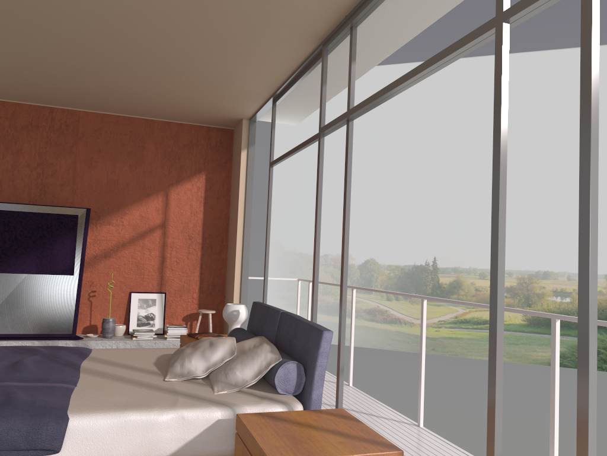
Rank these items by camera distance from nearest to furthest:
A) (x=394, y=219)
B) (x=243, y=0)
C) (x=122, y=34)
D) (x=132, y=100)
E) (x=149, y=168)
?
(x=243, y=0) → (x=122, y=34) → (x=132, y=100) → (x=149, y=168) → (x=394, y=219)

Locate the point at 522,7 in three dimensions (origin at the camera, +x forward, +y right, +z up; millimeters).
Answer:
(2152, 897, 902)

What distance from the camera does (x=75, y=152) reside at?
6.78m

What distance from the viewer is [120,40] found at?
4.57m

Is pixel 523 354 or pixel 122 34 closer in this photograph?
pixel 122 34

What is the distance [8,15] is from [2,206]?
2705 millimetres

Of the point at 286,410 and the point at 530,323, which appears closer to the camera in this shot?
the point at 286,410

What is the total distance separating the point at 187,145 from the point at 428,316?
56.8ft

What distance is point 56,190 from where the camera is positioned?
21.9ft

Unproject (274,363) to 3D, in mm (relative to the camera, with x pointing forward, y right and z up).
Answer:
(2999, -164, -769)

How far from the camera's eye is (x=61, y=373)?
3122mm

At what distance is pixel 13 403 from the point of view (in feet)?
7.92

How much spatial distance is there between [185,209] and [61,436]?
503 centimetres

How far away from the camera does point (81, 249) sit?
6365 mm

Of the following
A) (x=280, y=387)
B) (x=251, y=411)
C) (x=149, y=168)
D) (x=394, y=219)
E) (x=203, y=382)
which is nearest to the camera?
(x=251, y=411)

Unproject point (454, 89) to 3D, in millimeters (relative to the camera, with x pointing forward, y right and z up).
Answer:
(22684, 6535, 5947)

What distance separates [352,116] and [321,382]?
6.24 feet

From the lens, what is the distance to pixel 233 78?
5413 mm

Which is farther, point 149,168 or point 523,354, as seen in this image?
point 523,354

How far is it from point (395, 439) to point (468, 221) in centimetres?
1944

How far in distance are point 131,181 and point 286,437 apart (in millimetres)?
5466

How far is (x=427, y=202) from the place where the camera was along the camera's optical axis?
74.6 feet

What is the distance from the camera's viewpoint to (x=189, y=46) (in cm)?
464
